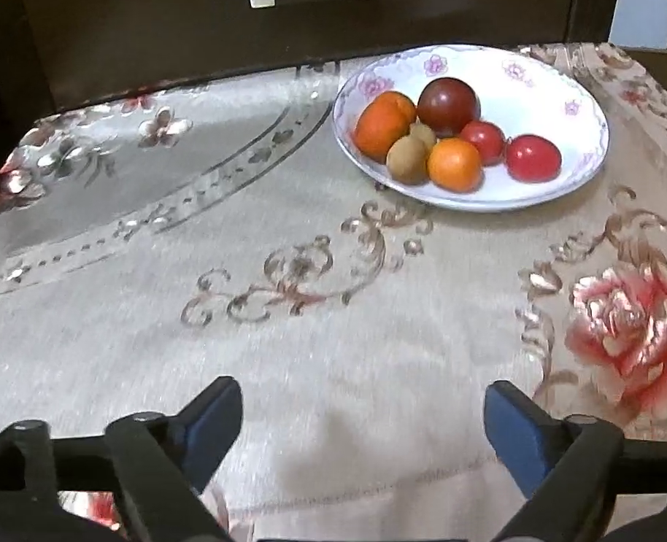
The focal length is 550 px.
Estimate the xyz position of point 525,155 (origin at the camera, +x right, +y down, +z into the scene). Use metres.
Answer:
(0.116, -0.070, 0.311)

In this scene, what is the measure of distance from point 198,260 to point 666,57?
3.301 feet

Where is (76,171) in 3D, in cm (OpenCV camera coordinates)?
(-19.3, -7.3, 37.2)

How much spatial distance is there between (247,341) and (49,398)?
111mm

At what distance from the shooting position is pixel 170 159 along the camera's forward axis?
376 millimetres

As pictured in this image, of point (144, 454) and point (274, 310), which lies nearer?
point (144, 454)

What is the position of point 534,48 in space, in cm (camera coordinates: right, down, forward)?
(17.5, -19.5, 42.5)

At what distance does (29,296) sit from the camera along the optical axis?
0.967 feet

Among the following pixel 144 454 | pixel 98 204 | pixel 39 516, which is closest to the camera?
pixel 39 516

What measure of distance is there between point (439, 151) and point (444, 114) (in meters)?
0.043

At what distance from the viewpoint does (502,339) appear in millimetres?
265

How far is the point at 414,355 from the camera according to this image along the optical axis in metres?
0.264

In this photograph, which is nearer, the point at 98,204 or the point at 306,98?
the point at 98,204

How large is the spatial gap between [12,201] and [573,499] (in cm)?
40.2

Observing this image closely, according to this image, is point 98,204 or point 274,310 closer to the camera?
point 274,310

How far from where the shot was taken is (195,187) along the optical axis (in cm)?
35.4

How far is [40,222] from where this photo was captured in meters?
0.337

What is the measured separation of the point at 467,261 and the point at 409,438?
11.2 cm

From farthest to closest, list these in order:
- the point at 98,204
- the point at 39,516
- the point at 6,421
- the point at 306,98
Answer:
the point at 306,98 > the point at 98,204 > the point at 6,421 > the point at 39,516

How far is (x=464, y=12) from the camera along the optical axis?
0.402 meters

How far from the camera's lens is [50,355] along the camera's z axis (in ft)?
0.881

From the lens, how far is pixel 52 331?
279 mm

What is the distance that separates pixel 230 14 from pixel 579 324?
0.329m
